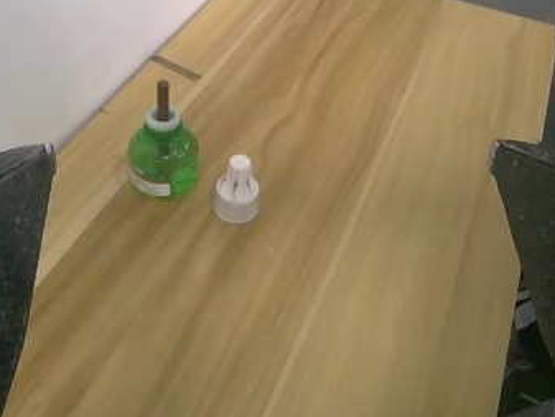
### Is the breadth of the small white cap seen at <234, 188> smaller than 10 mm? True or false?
false

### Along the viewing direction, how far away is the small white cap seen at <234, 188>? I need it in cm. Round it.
Roughly 39 cm from the viewpoint.

